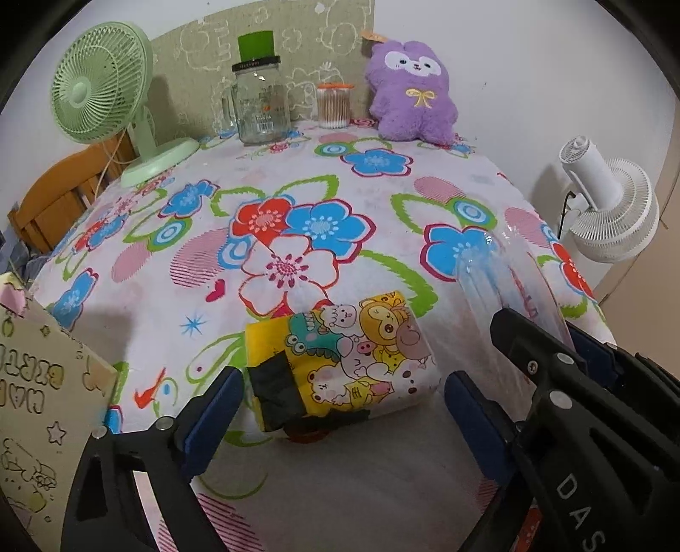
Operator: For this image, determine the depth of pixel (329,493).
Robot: Its depth is about 0.087 m.
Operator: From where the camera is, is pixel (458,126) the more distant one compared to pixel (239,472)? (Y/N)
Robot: Y
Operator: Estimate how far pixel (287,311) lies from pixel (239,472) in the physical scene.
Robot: 0.091 m
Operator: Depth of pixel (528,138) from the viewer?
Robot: 0.406 m, roughly.
